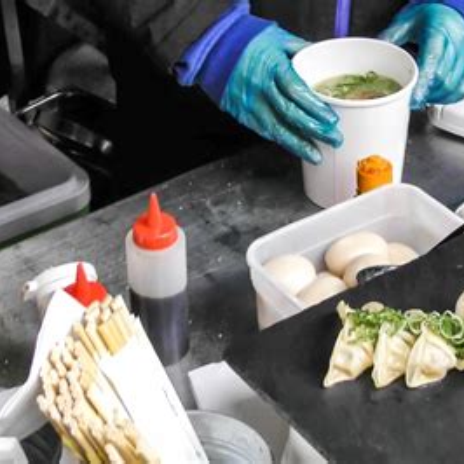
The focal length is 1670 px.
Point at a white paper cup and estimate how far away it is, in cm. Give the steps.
Location: (358, 114)
Opposite edges: (344, 199), (368, 39)
Apparent size = √((368 - 344)² + (199 - 39)²) = 162 px
True size ≈ 15.6 cm
Depth = focal length · true size / apparent size = 1670 · 15.6 / 162 = 160.8 cm
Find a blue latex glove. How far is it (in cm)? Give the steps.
Location: (279, 96)
Opposite edges: (246, 46), (320, 161)
Apparent size = √((320 - 246)² + (161 - 46)²) = 137 px
True size ≈ 13.0 cm
Depth = focal length · true size / apparent size = 1670 · 13.0 / 137 = 158.5 cm
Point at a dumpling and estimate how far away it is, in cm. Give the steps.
Location: (349, 349)
Opposite edges: (341, 381), (365, 304)
Apparent size = √((365 - 341)² + (381 - 304)²) = 81 px
True size ≈ 6.2 cm
Depth = focal length · true size / apparent size = 1670 · 6.2 / 81 = 127.8 cm
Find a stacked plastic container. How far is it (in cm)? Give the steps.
Location: (341, 222)
Opposite edges: (252, 278), (436, 201)
Apparent size = √((436 - 252)² + (278 - 201)²) = 199 px
True size ≈ 17.7 cm
Depth = focal length · true size / apparent size = 1670 · 17.7 / 199 = 148.5 cm
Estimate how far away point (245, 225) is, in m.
1.613
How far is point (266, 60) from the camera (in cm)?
159.7
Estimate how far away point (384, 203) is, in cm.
149.5
